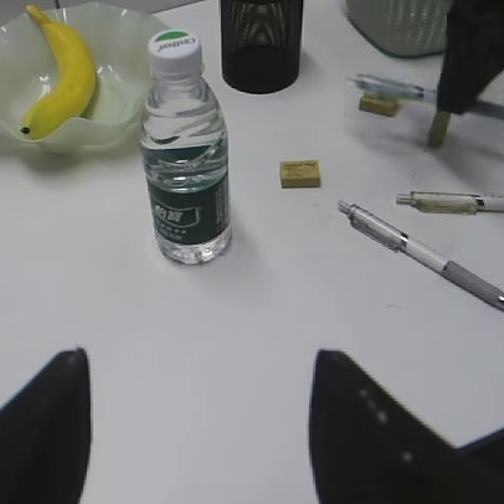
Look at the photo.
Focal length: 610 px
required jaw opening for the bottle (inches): 2.1
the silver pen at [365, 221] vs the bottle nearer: bottle
